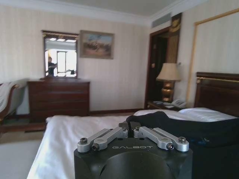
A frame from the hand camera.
> For the log: distance between the bed at (63, 138) and the surface at (163, 30)?
304 centimetres.
> Which is further into the scene, the bed at (63, 138) or the surface at (133, 8)?
The surface at (133, 8).
> What depth does the camera see the surface at (17, 147) at?
133 centimetres.
> Estimate how far the surface at (217, 93) lies from the surface at (221, 99) in the physical scene.
11 centimetres.
> Straight-line distance, the surface at (17, 147) to the surface at (181, 75)?
265 centimetres.
> What's the depth of the surface at (24, 102) in this frame?
316 centimetres.
